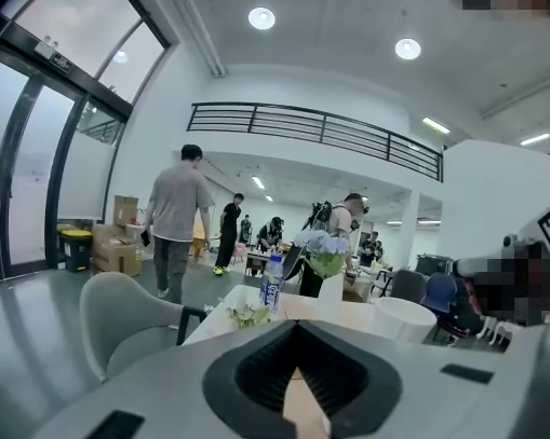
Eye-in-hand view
Which of point (200, 241) and point (225, 246) is at the front, depth-wise? Use a full sentence.
Answer: From the camera's viewpoint, the closer of point (200, 241) and point (225, 246) is point (225, 246).
is the camera less than 3 meters away from point (156, 204)
Reply YES or NO.
Answer: YES
Estimate the distance from the camera to point (243, 120). No need to be exact. Use a full sentence.
Answer: Measured from the camera, point (243, 120) is 3.4 meters away.
From this vantage point, how far off is point (327, 173)? No need to be exact. Use a full sentence.
Answer: Point (327, 173) is at a depth of 3.4 meters.
Is it the case that point (163, 110) is closer to the camera than point (361, 110)? Reply YES or NO.
Answer: YES
Taking depth into account, what's the distance between point (327, 173) and point (361, 110)? No need to be exact. Use a full sentence.
Answer: The real-world distance between point (327, 173) and point (361, 110) is approximately 1.8 meters.
